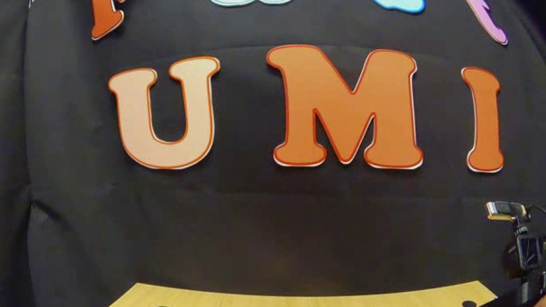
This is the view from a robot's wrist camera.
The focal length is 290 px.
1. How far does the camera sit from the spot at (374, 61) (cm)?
Looks like 66.2 cm.
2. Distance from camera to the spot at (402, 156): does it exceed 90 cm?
no
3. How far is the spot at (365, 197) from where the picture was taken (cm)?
About 67.6 cm from the camera.
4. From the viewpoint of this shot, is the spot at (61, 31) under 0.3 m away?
no
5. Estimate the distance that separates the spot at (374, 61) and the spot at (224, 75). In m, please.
Straight line: 0.388 m.
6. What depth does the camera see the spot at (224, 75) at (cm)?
That's 68.3 cm.
